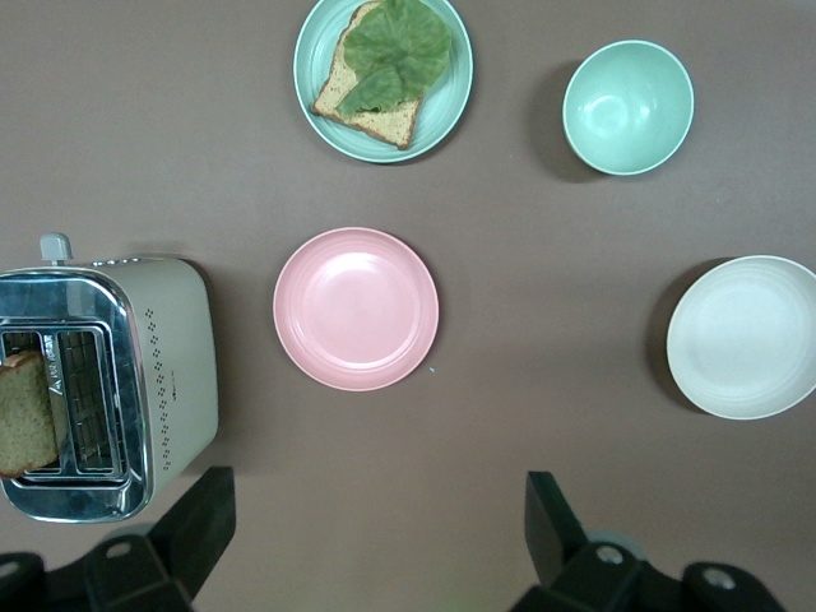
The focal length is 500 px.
my fingertips and the brown bread slice seen at <27, 415>: how far apart?
449 mm.
